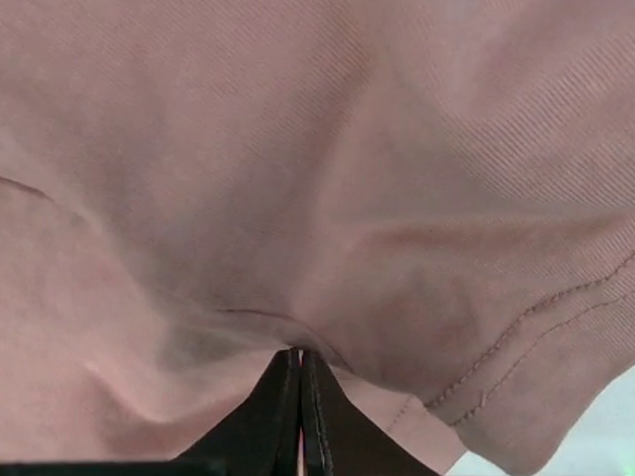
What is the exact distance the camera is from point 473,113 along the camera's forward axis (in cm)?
10.0

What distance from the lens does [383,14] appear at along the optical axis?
99 millimetres

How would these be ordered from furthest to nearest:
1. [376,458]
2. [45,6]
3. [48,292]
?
[48,292] > [45,6] > [376,458]

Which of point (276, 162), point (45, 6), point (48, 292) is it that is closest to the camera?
point (45, 6)

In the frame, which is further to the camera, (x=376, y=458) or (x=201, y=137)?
(x=201, y=137)

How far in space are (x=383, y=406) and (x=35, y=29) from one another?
4.60 inches

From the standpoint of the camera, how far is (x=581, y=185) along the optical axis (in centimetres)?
10.5

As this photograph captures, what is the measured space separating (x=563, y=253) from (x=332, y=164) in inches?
2.05

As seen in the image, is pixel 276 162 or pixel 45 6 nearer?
pixel 45 6

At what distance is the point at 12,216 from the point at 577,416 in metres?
0.146

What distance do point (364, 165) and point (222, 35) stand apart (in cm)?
3.5

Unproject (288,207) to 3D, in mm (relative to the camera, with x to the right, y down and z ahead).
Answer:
(-6, -6, 127)

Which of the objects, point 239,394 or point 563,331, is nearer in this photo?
point 563,331

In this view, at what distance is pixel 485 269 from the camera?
0.130 meters

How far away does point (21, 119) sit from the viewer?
0.110 metres

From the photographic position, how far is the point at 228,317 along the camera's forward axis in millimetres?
142

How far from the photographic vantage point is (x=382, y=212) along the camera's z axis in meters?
0.123

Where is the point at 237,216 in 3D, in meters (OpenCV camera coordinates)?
(-0.017, -0.004, 0.127)

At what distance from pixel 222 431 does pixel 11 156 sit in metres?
0.071

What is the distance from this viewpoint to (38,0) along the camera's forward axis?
0.099 metres

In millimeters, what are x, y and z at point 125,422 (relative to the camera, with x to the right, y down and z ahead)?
(-57, 54, 168)

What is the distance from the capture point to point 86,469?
33 mm

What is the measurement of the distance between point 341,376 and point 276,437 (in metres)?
0.065
